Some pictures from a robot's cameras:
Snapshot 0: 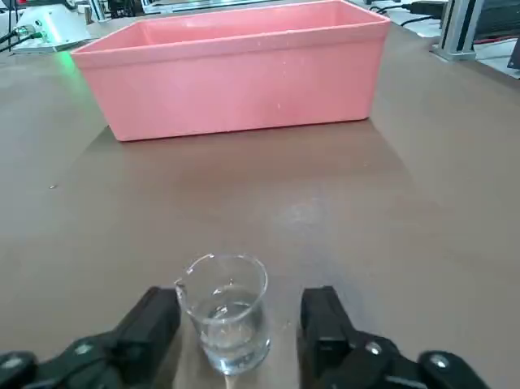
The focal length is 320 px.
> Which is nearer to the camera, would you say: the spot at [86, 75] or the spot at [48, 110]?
Of the spot at [86, 75] and the spot at [48, 110], the one in front from the camera's view is the spot at [86, 75].
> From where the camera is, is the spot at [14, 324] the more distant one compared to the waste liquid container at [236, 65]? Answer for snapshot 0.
No
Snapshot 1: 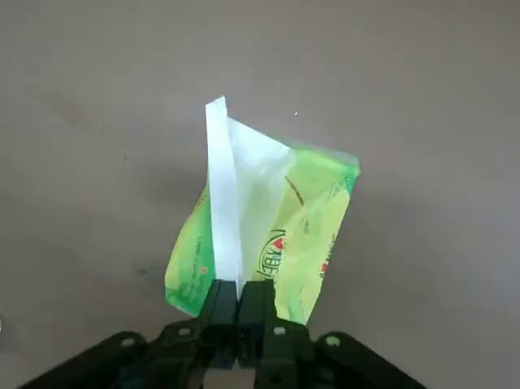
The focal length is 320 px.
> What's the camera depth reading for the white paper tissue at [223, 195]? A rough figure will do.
From the lens, the white paper tissue at [223, 195] is about 159 mm away.
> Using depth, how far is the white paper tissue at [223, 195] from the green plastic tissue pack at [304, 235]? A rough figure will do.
Taking depth into account, the white paper tissue at [223, 195] and the green plastic tissue pack at [304, 235] are 61 mm apart.
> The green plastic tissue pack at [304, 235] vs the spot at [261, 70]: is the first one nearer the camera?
Yes
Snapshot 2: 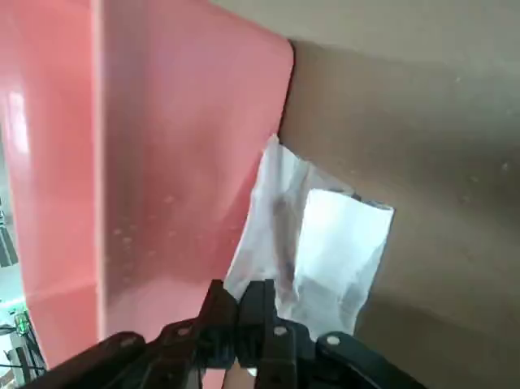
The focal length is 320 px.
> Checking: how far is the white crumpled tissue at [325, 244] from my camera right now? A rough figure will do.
Measured from the camera, the white crumpled tissue at [325, 244] is 164 mm away.
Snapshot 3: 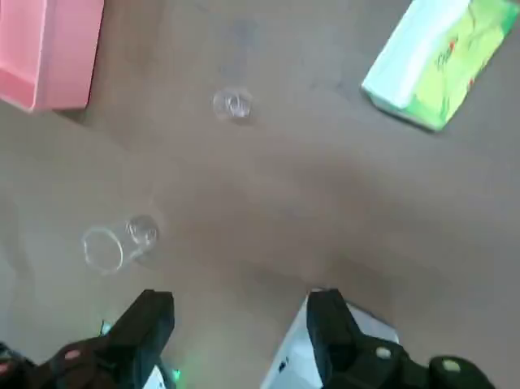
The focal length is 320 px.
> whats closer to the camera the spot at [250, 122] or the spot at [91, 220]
Out of the spot at [250, 122] and the spot at [91, 220], closest to the camera is the spot at [250, 122].
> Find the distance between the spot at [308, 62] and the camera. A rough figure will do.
The camera is separated from the spot at [308, 62] by 420 mm.
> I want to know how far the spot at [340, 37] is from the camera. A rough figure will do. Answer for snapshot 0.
The range from the camera to the spot at [340, 37] is 301 mm.
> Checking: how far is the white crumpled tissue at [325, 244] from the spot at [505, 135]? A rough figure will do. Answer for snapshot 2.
The distance separating the white crumpled tissue at [325, 244] and the spot at [505, 135] is roughly 89 mm.
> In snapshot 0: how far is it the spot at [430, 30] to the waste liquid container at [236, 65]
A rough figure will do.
In the real scene, the spot at [430, 30] and the waste liquid container at [236, 65] are separated by 635 mm, point to point.
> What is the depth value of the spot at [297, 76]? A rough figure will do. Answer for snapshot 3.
The spot at [297, 76] has a depth from the camera of 428 mm.
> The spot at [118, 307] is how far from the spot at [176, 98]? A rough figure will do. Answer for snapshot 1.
The distance separating the spot at [176, 98] and the spot at [118, 307] is roughly 177 mm.
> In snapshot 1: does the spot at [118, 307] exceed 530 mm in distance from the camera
No
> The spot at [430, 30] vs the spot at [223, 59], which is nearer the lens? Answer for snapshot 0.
Of the spot at [223, 59] and the spot at [430, 30], the one nearer the lens is the spot at [223, 59].
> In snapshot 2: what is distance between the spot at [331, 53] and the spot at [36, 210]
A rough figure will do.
As the crow flies, the spot at [331, 53] to the spot at [36, 210] is 311 mm.
